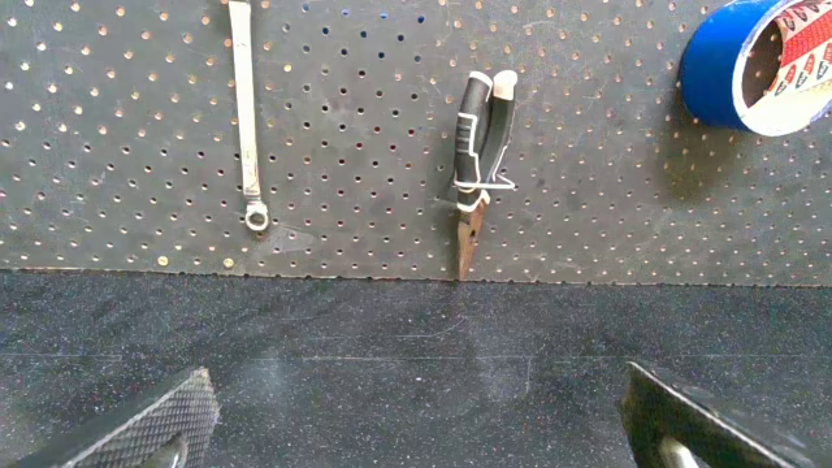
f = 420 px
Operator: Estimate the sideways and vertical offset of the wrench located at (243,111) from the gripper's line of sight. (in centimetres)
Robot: left by 13.1 / up by 2.0
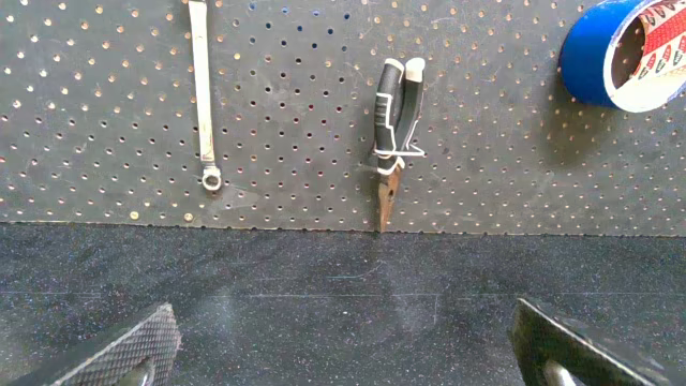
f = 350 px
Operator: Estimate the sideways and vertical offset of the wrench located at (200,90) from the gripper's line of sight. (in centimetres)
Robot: left by 13.1 / up by 2.1
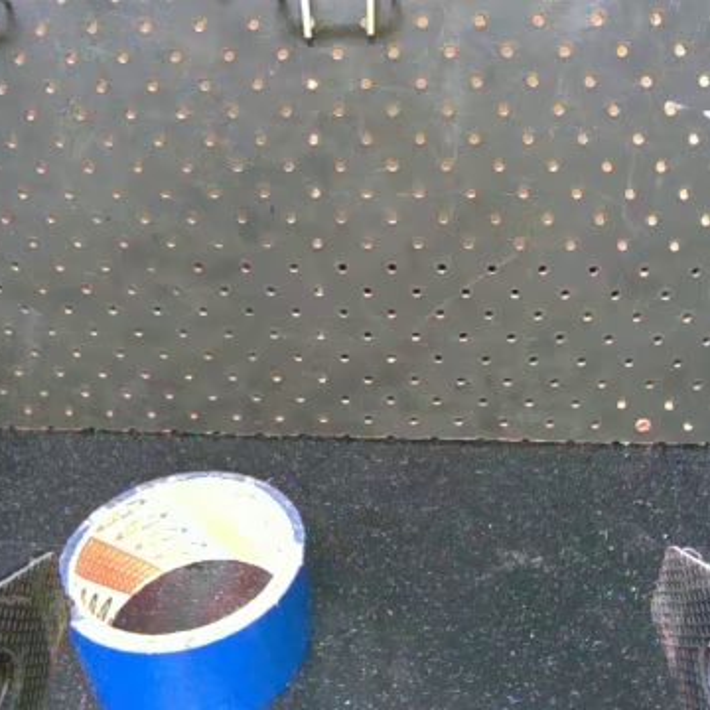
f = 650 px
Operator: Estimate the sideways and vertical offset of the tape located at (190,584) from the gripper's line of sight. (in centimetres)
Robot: left by 8.0 / down by 15.3
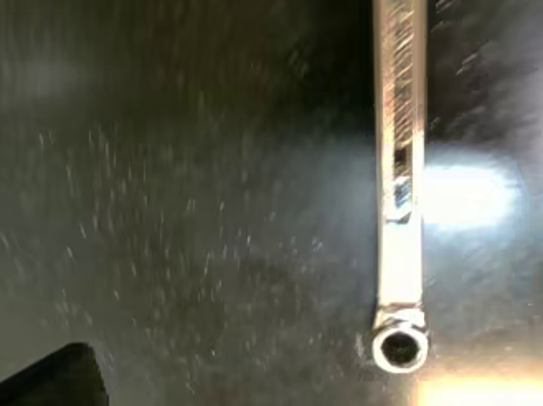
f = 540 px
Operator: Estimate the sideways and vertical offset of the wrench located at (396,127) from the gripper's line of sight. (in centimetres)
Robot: right by 0.9 / up by 2.0
